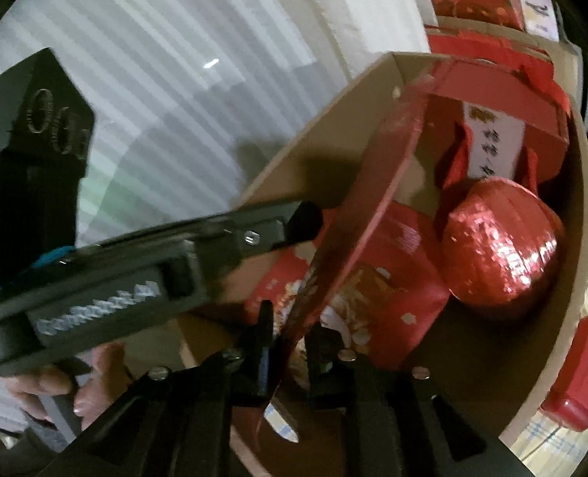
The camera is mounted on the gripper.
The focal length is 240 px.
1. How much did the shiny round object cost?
The photo can't tell me what it cost.
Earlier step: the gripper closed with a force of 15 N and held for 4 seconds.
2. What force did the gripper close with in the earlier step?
It closed with a force of 15 N.
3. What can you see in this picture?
I can see a black gripper, a hand, a brown container, a shiny red round object, and several red packages.
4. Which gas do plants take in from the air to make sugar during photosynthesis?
Plants take in carbon dioxide.
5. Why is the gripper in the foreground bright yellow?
The gripper isn't yellow; it is mostly black.
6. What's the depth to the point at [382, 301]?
7.1 inches
